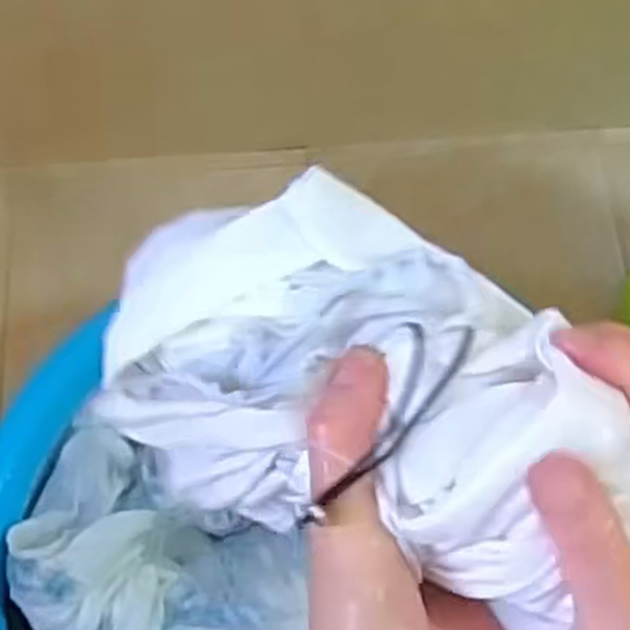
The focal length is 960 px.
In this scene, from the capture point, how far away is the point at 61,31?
82.5cm

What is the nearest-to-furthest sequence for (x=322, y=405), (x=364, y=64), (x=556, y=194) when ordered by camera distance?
1. (x=322, y=405)
2. (x=364, y=64)
3. (x=556, y=194)

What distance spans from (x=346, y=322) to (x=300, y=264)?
0.03 meters

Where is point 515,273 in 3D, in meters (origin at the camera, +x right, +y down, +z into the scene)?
(0.202, -0.042, 0.963)

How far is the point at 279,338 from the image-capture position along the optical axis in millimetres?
325

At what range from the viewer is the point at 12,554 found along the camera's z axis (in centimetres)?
65.9

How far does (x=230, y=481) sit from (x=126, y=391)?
49mm

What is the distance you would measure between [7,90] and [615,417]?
2.337 feet

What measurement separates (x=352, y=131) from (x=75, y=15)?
0.28m

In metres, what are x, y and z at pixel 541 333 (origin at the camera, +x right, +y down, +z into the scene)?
(0.072, 0.006, 0.303)

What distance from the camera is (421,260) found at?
315 mm

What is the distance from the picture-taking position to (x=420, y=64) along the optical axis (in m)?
0.86

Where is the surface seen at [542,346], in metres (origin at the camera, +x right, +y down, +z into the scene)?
(0.071, 0.010, 0.300)

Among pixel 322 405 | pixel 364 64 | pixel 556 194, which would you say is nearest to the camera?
pixel 322 405

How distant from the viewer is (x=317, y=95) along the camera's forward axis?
899 millimetres

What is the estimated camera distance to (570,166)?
963mm

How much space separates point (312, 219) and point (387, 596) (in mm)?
129

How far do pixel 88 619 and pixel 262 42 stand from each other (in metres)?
0.50

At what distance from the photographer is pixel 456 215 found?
96.8 cm

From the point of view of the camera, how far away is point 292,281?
1.099 feet

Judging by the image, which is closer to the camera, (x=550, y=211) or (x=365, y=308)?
(x=365, y=308)

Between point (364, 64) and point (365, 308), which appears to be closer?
point (365, 308)
